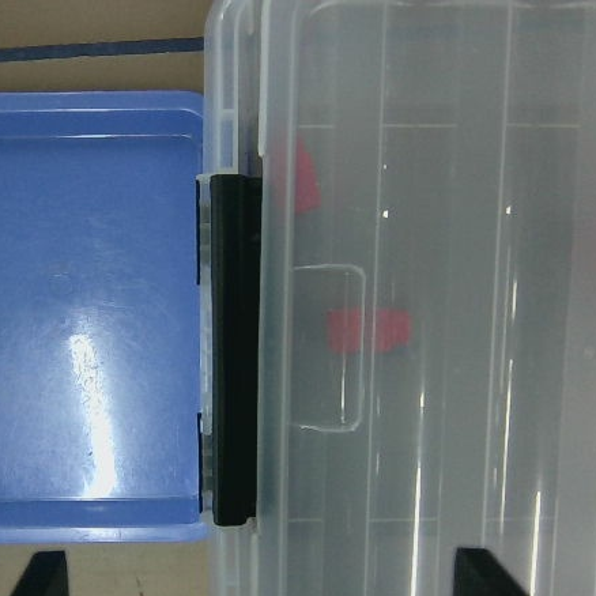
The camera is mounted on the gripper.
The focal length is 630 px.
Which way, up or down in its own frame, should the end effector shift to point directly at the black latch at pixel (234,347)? up
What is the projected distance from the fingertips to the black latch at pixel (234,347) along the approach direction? about 16.2 cm
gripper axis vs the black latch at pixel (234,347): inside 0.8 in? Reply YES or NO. NO
